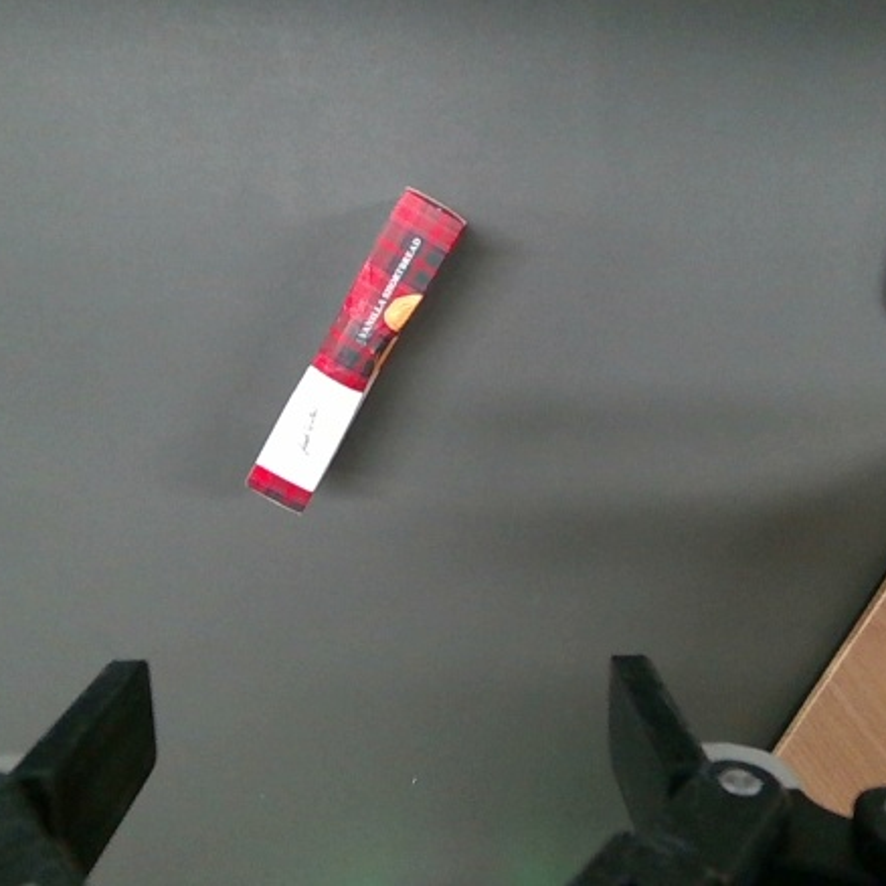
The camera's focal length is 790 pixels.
At its longest, the snack box at (359,348) measures roughly 0.210 m.
To fit around the snack box at (359,348), the fingers should spread 0.037 m.
